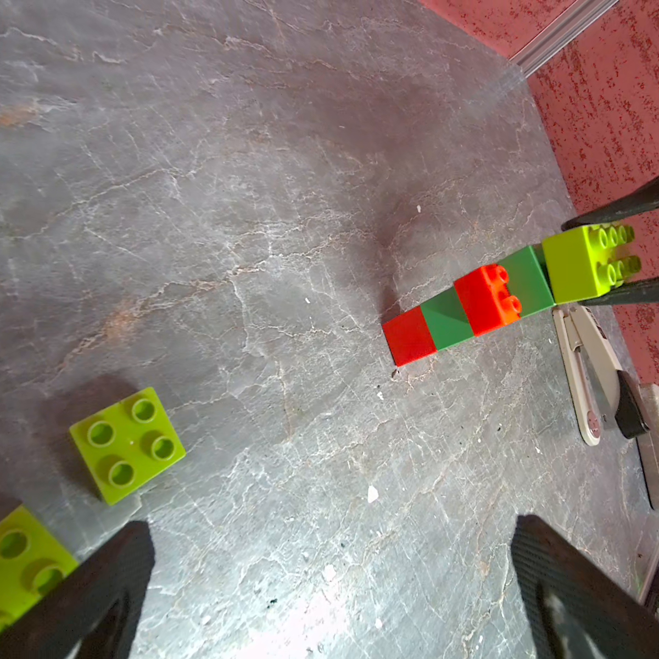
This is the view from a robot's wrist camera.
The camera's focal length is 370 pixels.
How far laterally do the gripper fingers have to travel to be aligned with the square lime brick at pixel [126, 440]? 8.1 centimetres to the left
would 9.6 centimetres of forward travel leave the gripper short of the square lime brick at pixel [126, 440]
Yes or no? no
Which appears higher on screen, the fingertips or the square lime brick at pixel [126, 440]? the square lime brick at pixel [126, 440]
